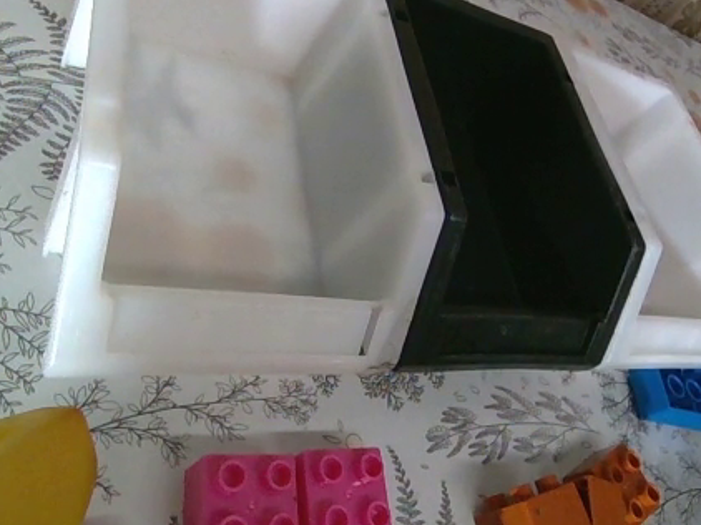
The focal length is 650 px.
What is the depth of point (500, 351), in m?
0.279
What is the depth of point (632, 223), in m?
0.308
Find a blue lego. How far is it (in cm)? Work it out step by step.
Position in the image: (688, 399)
Edges: (683, 369), (683, 426)
Apparent span = 426 − 369 = 57 px
Actual span ≈ 3.1 cm
Depth = focal length × actual span / apparent span = 650 × 3.1 / 57 = 35.4 cm
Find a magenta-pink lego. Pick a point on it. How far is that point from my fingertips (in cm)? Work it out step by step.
Where the fingertips would meet: at (413, 433), depth ≈ 9.4 cm
Magenta-pink lego: at (238, 510), depth ≈ 19.8 cm
Ahead = object depth − fingertip depth = 19.8 − 9.4 = 10.4 cm
Right of the fingertips ≈ -5.2 cm
Down from the fingertips ≈ 6.2 cm
Distance = √(ahead² + right² + down²) = √(10.4² + (-5.2)² + 6.2²) = 13.2 cm
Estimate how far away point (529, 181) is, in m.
0.358
